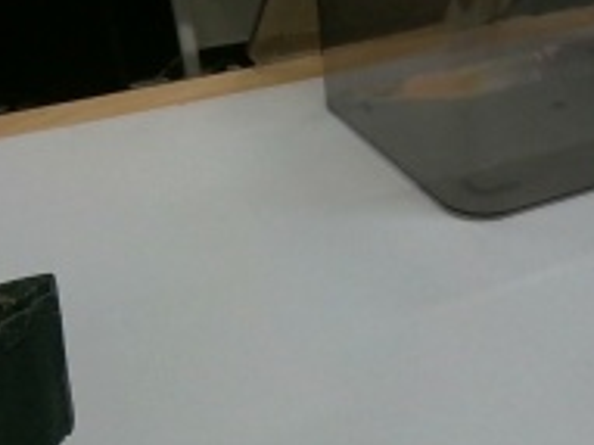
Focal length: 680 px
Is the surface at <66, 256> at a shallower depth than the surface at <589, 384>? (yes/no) No.
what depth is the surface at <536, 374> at About 208 mm.
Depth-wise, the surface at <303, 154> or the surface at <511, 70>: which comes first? The surface at <511, 70>.
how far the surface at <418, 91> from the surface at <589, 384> About 144 mm.
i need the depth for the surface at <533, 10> About 246 mm.
